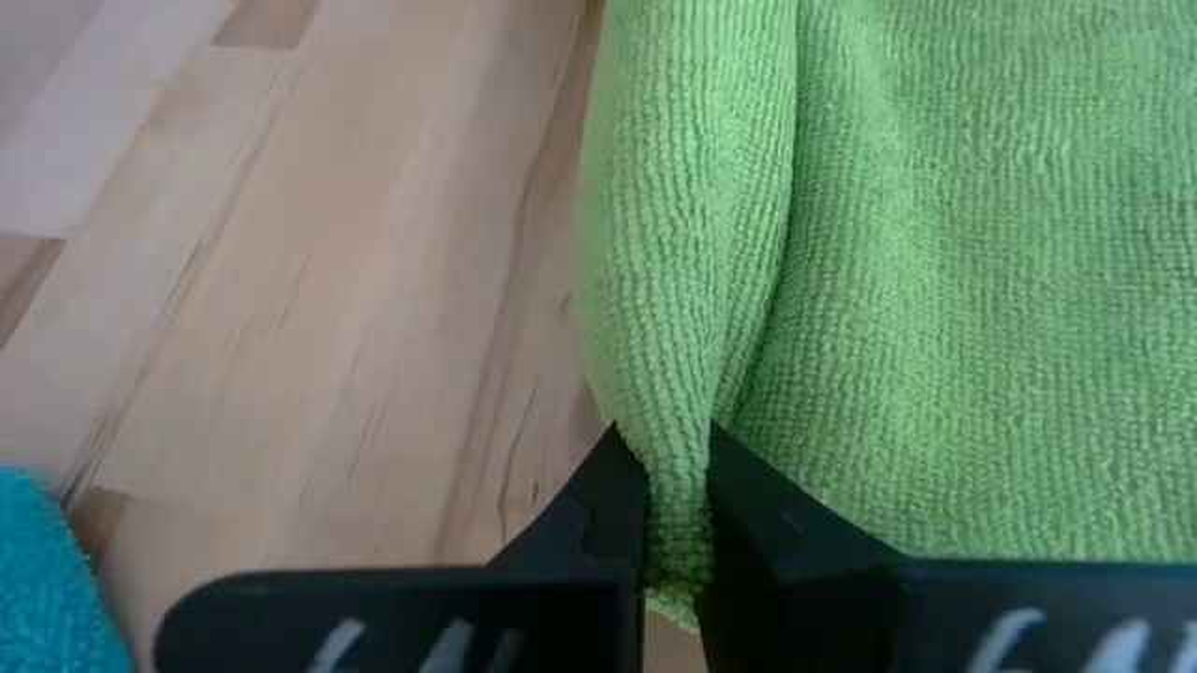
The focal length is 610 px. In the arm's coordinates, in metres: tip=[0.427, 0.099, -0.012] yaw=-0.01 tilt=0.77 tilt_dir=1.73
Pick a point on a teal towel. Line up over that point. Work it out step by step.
Teal towel: at (60, 636)
Where the gripper would land: (659, 441)
Gap right in the image ≈ -0.110 m
Gap up in the image ≈ -0.034 m
Image right, in the arm's axes = (cos(yaw), sin(yaw)) = (cos(-0.01), sin(-0.01)) = (1.000, -0.010)
Image up, in the arm's axes = (-sin(yaw), cos(yaw)) = (0.010, 1.000)
Move = gap right · image right + gap up · image up = -0.110 · (1.000, -0.010) + (-0.034) · (0.010, 1.000) = (-0.110, -0.033) m
Target = tip + move = (0.427, 0.099) + (-0.110, -0.033) = (0.317, 0.066) m
Distance to move = √((-0.110)² + (-0.033)²) = 0.115 m
Lined up already (within 0.02 m)? 0.115 ≥ 0.02, so no
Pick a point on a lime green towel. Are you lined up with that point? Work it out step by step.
Lime green towel: at (887, 286)
Where the gripper would land: (659, 441)
Gap right in the image ≈ 0.048 m
Gap up in the image ≈ 0.033 m
Image right, in the arm's axes = (cos(yaw), sin(yaw)) = (cos(-0.01), sin(-0.01)) = (1.000, -0.010)
Image up, in the arm's axes = (-sin(yaw), cos(yaw)) = (0.010, 1.000)
Move = gap right · image right + gap up · image up = 0.048 · (1.000, -0.010) + 0.033 · (0.010, 1.000) = (0.048, 0.033) m
Target = tip + move = (0.427, 0.099) + (0.048, 0.033) = (0.475, 0.132) m
Distance to move = √(0.048² + 0.033²) = 0.058 m
Lined up (within 0.02 m)? 0.058 ≥ 0.02, so no
